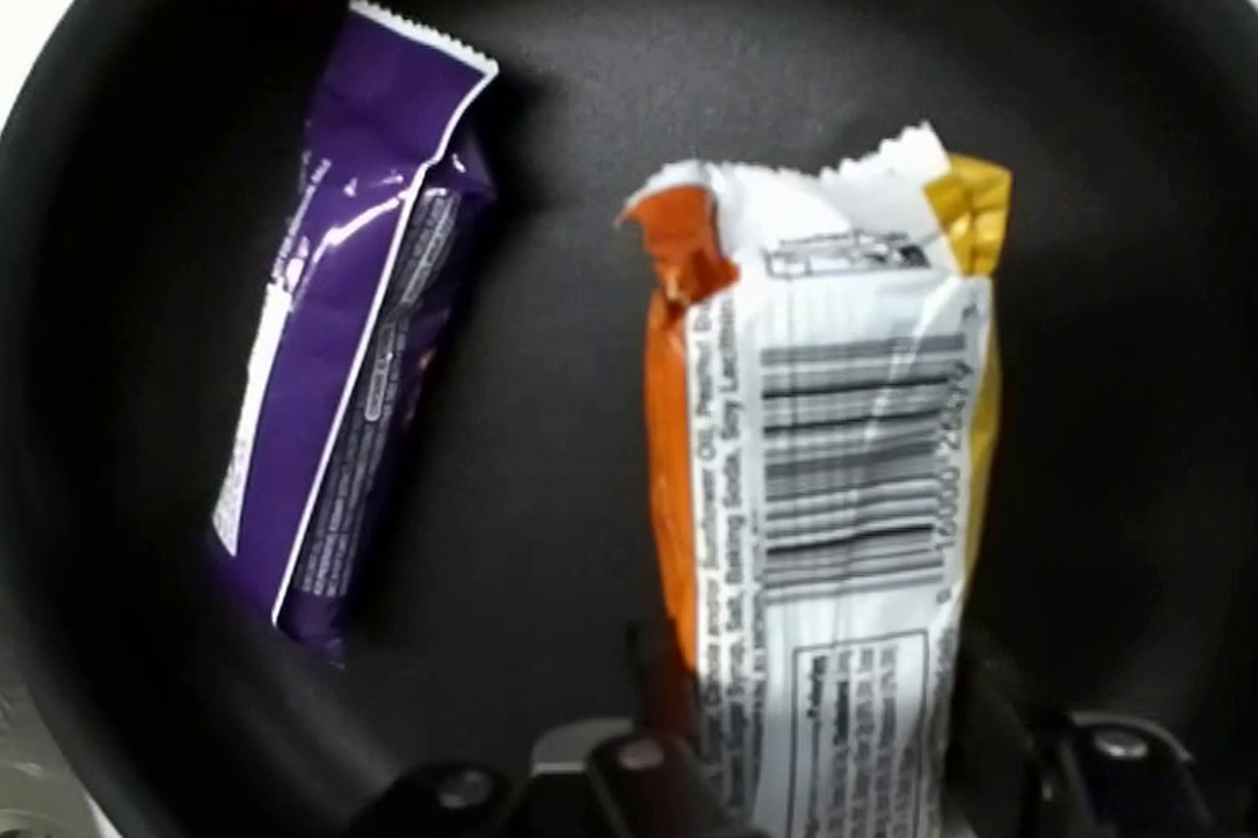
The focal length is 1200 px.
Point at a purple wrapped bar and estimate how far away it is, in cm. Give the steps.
Position in the image: (356, 335)
Opposite edges: (265, 300), (433, 357)
Size in pixels = sqrt((433 - 265)^2 + (357 - 300)^2) = 177 px
Physical size ≈ 3.8 cm
Depth = focal length * physical size / size in pixels = 1200 * 3.8 / 177 = 25.8 cm
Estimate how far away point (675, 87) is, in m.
0.249
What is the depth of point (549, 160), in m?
0.259
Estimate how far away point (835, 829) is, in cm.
16.2
